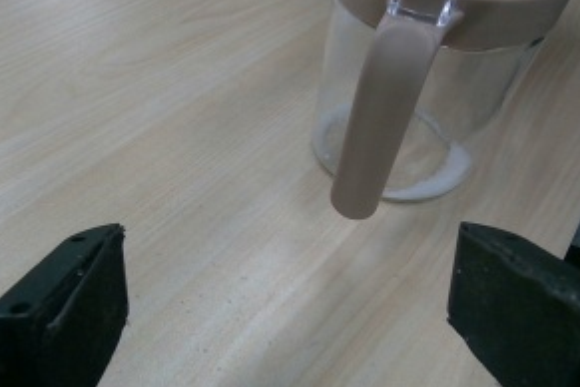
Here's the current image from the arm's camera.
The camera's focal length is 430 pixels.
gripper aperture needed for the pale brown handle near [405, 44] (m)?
approx. 0.017 metres
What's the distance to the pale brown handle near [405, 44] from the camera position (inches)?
approx. 4.6 inches
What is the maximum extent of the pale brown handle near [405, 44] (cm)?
approx. 6.7 centimetres
